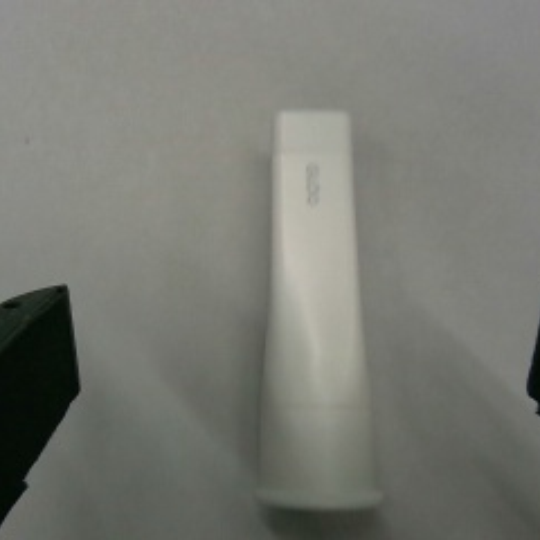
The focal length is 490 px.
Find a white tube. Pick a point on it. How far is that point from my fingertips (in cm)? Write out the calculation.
Where the fingertips would meet: at (296, 298), depth ≈ 11.2 cm
White tube: at (313, 327), depth ≈ 10.4 cm
Forward = object depth - fingertip depth = 10.4 - 11.2 = -0.8 cm
Right of the fingertips ≈ 0.3 cm
Down from the fingertips ≈ 0.6 cm
Total distance = sqrt(forward^2 + right^2 + down^2) = sqrt((-0.8)^2 + 0.3^2 + 0.6^2) = 1.0 cm
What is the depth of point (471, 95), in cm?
14.3
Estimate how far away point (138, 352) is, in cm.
12.3
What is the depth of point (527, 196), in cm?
13.3
